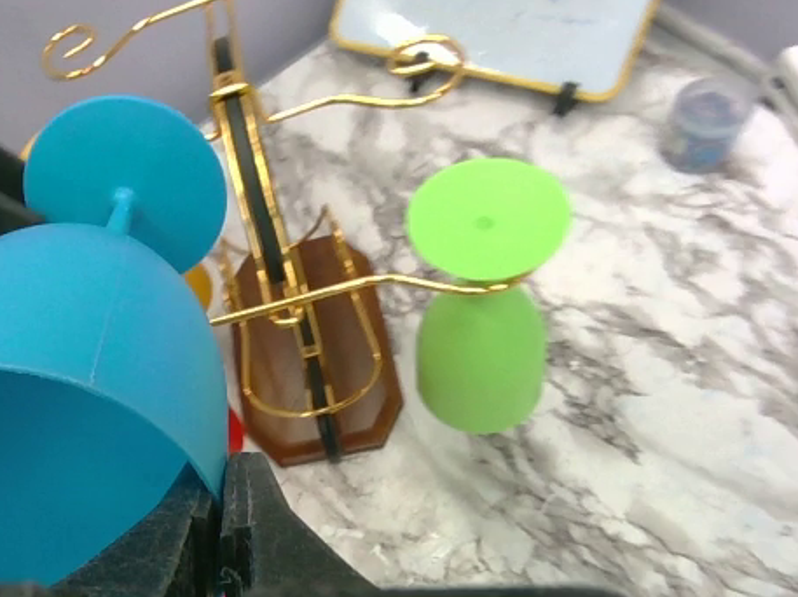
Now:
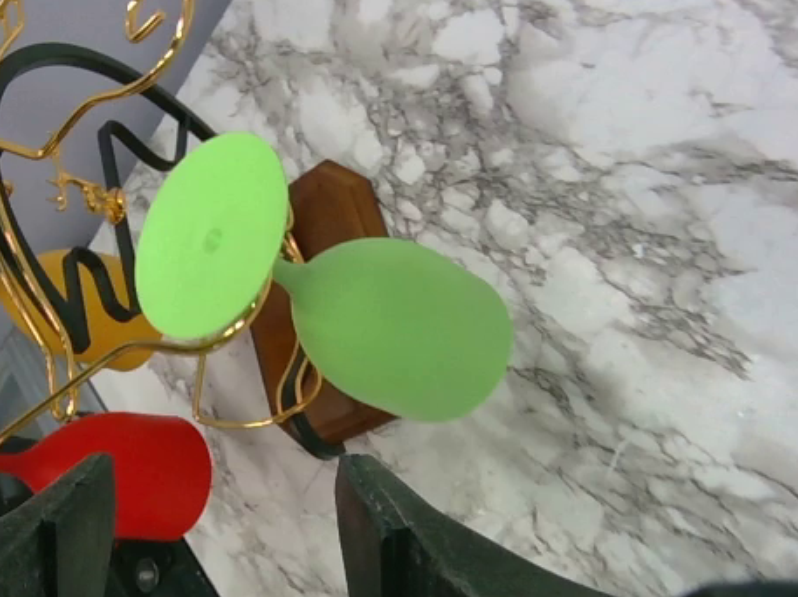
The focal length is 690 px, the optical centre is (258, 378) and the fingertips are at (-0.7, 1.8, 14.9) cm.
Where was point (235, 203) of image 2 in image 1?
[511, 208]
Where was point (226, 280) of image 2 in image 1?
[503, 252]
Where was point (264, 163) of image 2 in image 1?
[543, 188]
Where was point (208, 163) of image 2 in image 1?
[482, 176]
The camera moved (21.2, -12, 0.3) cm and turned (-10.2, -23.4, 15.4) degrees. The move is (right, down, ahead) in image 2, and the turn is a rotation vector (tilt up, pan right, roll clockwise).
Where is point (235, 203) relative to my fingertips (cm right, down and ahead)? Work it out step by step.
In image 1: (511, 208)
Lens distortion: small
Without the rotation = (511, 208) rotated by (10.2, 23.4, -15.4) degrees = (849, -136)
Parallax in x = 849 - 235 = 614 px
Pixels from centre = 849 - 258 = 591 px
Depth = (focal length * move right - pixels from centre * move ahead) / parallax = (690 * 21.2 - 591 * 0.3) / 614 = (14628 - 177.3) / 614 = 14450.7 / 614 = 23.5 cm
Right of the camera = (x - centre x) * depth / focal length = (235 - 258) * 23.5 / 690 = -0.8 cm
Down from the camera = (y - centre y) * depth / focal length = (203 - 378) * 23.5 / 690 = -6.0 cm
From the fingertips = (right, down, depth) - fingertips = (-0.8, -6.0, 23.5) - (-0.7, 1.8, 14.9) = (-0.1, -7.8, 8.6) cm
Between the fingers? no
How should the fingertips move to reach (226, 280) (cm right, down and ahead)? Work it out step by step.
In image 1: (503, 252)
Lens distortion: small
Without the rotation = (503, 252) rotated by (10.2, 23.4, -15.4) degrees = (847, -69)
Parallax in x = 847 - 226 = 621 px
Pixels from centre = 847 - 258 = 589 px
Depth = (focal length * move right - pixels from centre * move ahead) / parallax = (690 * 21.2 - 589 * 0.3) / 621 = (14628 - 176.7) / 621 = 14451.3 / 621 = 23.3 cm
Right of the camera = (x - centre x) * depth / focal length = (226 - 258) * 23.3 / 690 = -1.1 cm
Down from the camera = (y - centre y) * depth / focal length = (280 - 378) * 23.3 / 690 = -3.3 cm
From the fingertips = (right, down, depth) - fingertips = (-1.1, -3.3, 23.3) - (-0.7, 1.8, 14.9) = (-0.4, -5.1, 8.4) cm
Between the fingers? no
